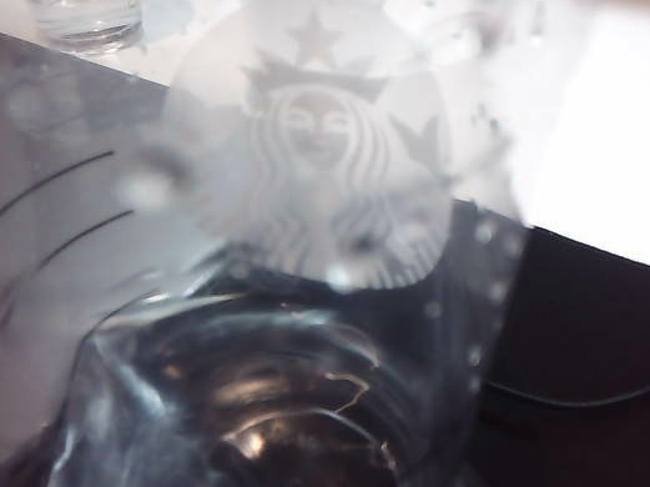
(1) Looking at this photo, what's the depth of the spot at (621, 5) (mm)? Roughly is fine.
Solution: 366
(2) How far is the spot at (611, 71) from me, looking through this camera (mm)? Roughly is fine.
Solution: 300
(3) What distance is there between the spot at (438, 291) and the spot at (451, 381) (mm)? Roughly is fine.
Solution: 35
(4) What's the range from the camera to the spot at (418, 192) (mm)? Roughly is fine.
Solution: 230
